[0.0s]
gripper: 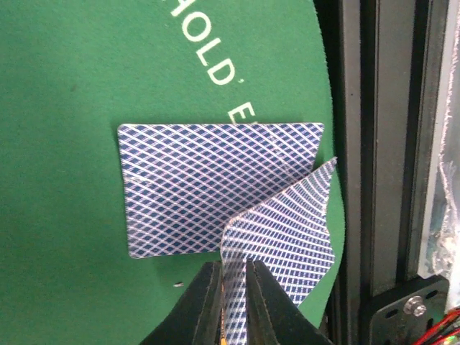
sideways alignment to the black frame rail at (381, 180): Right by 3.3 in
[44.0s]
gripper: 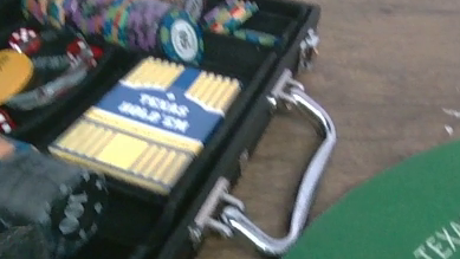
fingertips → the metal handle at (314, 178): 5.8 in
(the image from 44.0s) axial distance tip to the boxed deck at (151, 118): 5.6 in
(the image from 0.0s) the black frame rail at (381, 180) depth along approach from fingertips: 2.9 in
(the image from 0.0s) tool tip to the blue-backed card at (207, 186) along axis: 1.5 in
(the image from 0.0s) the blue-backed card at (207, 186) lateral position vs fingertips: Left by 0.5 in
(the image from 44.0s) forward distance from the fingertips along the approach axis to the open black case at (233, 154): 4.4 in
